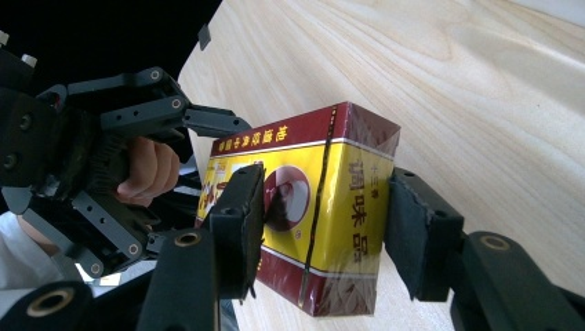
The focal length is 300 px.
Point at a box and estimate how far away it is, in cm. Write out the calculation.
Pixel: (326, 149)
Endpoints: (281, 294), (307, 113)
Apparent size = √((307 - 281)² + (294 - 113)²) = 183 px
Real size ≈ 5.1 cm
Depth = focal length × real size / apparent size = 300 × 5.1 / 183 = 8.4 cm
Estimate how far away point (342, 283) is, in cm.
7.5
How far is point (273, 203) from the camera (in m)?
0.09
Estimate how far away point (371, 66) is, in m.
0.21
